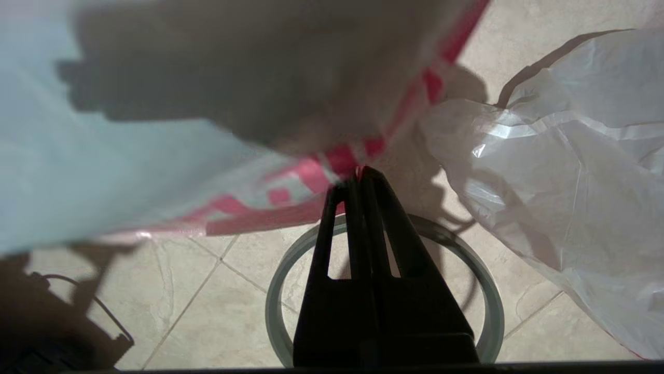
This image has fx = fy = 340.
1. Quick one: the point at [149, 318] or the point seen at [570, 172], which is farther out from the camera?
point at [149, 318]
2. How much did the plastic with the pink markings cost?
The photo can't tell me that.
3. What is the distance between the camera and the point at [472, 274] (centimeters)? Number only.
35.5
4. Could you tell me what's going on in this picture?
A black gripper points down at a tiled floor with a pale ring on it, next to a white and pink plastic bag and another sheet of crinkled translucent plastic.
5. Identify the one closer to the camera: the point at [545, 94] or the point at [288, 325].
point at [545, 94]
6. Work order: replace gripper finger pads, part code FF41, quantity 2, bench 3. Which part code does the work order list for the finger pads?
FF41
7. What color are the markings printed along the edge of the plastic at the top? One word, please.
Pink
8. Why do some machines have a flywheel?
A flywheel stores rotational energy, which helps keep a machine's speed steady.
